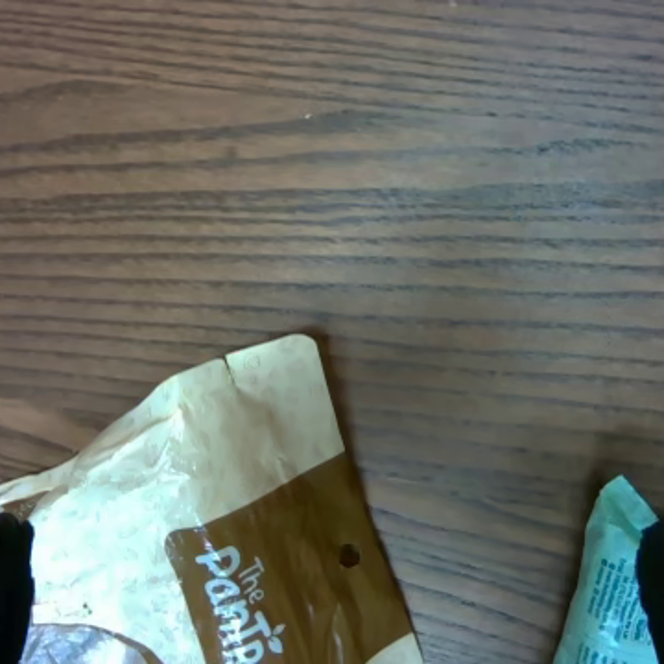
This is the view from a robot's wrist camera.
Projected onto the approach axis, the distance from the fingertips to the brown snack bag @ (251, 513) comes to 0.070 metres.
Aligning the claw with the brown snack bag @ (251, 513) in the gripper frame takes 0.031 metres left and 0.055 metres down.
